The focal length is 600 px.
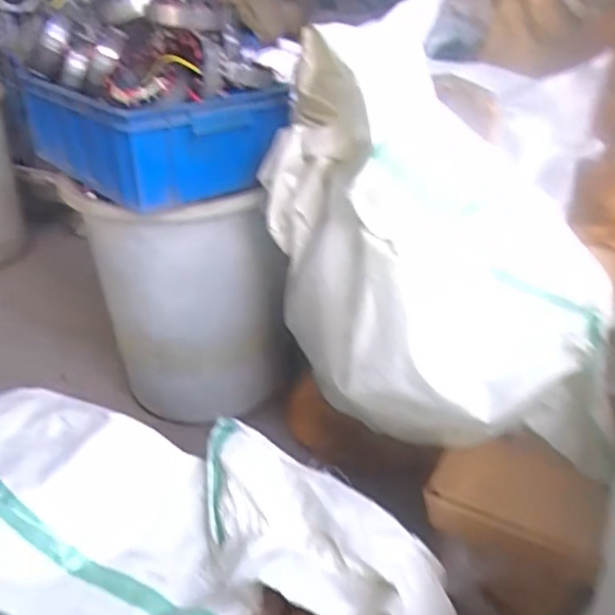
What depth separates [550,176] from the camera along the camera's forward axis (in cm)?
117.6

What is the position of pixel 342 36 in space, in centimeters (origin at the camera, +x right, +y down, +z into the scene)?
(4.2, -32.2, 69.5)

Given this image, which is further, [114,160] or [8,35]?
[8,35]

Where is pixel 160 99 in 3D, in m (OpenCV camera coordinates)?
(-0.189, -0.268, 0.757)

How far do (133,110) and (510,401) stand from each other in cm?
57.6

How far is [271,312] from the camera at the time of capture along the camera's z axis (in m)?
1.018

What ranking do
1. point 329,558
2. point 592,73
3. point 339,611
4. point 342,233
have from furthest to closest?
point 592,73
point 342,233
point 329,558
point 339,611

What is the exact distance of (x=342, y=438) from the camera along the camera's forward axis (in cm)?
102.3

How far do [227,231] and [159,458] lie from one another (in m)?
0.335

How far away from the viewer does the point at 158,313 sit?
1.004m

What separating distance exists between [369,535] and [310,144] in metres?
0.468

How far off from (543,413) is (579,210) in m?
0.900

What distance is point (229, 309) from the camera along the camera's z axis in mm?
1008

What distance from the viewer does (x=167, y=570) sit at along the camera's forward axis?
2.389ft

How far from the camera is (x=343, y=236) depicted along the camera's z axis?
720mm

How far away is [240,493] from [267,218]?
1.254 feet

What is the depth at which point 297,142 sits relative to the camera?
30.65 inches

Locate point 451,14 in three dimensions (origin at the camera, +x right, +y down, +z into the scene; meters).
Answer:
(0.601, -1.227, 2.447)

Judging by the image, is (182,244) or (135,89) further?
(182,244)

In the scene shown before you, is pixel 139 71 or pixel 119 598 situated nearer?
pixel 119 598

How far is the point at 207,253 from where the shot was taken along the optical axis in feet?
3.005

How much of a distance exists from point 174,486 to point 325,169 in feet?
1.484

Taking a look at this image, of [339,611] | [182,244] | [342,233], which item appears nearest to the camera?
[339,611]
